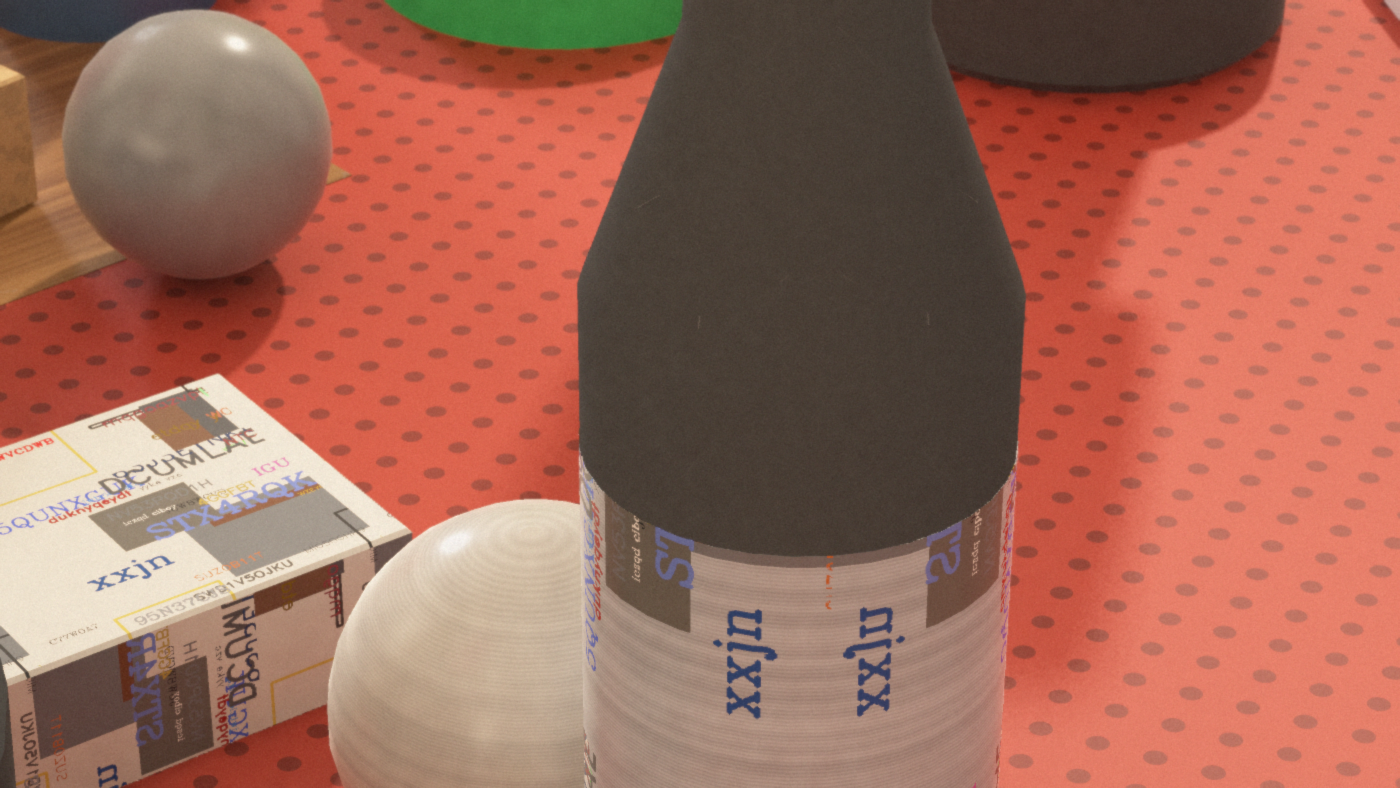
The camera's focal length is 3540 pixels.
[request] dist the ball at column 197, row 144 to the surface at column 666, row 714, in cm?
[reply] The 3D distance between the ball at column 197, row 144 and the surface at column 666, row 714 comes to 27.9 centimetres.
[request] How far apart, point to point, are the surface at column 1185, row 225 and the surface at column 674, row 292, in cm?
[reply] The 3D distance between the surface at column 1185, row 225 and the surface at column 674, row 292 comes to 35.1 centimetres.
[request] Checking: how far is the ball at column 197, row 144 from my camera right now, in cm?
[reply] The ball at column 197, row 144 appears at a camera distance of 72.3 centimetres.
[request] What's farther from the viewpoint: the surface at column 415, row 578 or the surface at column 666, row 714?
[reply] Looking at the surface at column 415, row 578 and the surface at column 666, row 714, the one further back is the surface at column 415, row 578.
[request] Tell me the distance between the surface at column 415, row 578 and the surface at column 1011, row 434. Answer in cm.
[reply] A string stretched from the surface at column 415, row 578 to the surface at column 1011, row 434 would measure 11.9 centimetres.
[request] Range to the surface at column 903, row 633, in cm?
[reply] The depth of the surface at column 903, row 633 is 46.9 centimetres.
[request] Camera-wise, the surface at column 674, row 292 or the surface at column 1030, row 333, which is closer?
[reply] From the camera's viewpoint, the closer of the surface at column 674, row 292 and the surface at column 1030, row 333 is the surface at column 674, row 292.
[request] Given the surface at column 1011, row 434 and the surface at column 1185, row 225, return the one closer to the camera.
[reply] From the camera's viewpoint, the closer of the surface at column 1011, row 434 and the surface at column 1185, row 225 is the surface at column 1011, row 434.
